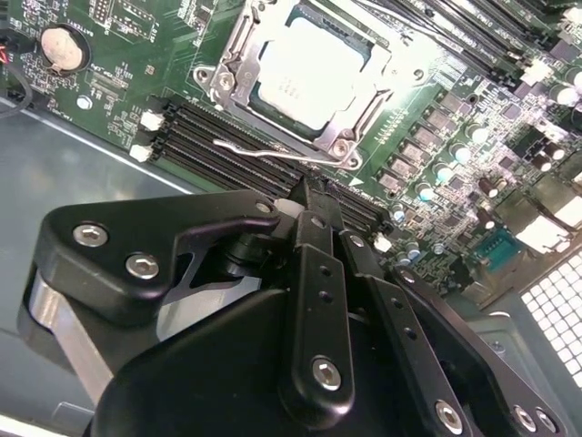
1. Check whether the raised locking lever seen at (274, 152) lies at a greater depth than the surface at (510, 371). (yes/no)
Yes.
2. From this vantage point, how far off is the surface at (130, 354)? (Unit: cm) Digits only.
6.4
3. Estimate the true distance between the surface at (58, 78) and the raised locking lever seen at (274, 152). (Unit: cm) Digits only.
12.2
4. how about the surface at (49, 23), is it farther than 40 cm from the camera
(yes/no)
No.
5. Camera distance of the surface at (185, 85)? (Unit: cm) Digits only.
18.9
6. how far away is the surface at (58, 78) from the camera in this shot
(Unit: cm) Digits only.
19.1
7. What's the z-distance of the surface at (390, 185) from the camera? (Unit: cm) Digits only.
20.5
